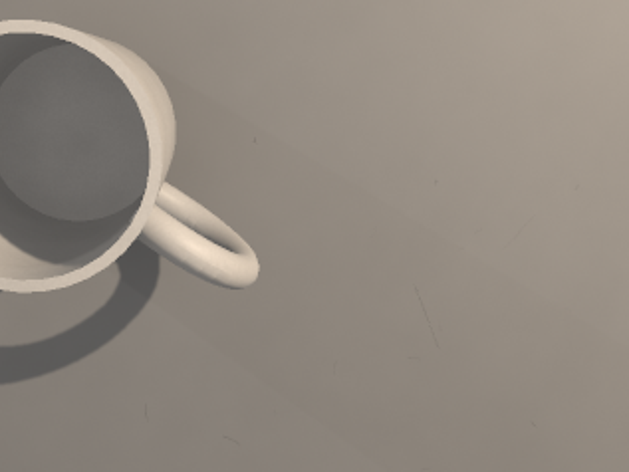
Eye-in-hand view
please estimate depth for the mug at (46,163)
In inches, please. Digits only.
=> 12
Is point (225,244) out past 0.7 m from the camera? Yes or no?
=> no
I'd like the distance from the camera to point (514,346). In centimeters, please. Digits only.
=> 35
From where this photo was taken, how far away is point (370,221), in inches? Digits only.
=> 13
